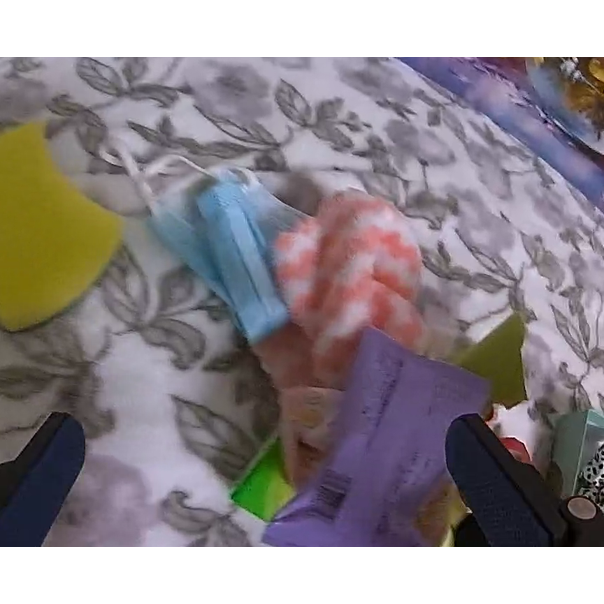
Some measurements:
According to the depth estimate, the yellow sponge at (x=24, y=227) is 16.8 cm from the camera.
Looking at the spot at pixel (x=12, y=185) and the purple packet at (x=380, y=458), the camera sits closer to the purple packet at (x=380, y=458).
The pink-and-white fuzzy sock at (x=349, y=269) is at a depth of 19.1 cm.
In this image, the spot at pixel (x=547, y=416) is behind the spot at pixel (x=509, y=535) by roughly 19.9 cm.
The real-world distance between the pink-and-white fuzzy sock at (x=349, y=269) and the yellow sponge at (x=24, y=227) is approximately 15.4 cm.
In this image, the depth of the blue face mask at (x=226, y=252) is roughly 20.3 cm.
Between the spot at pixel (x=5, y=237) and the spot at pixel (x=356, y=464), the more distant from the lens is the spot at pixel (x=5, y=237).
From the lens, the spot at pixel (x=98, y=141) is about 23.3 cm away.
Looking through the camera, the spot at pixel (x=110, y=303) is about 20.4 cm away.
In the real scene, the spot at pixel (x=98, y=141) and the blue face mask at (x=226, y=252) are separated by 12.2 cm, point to point.
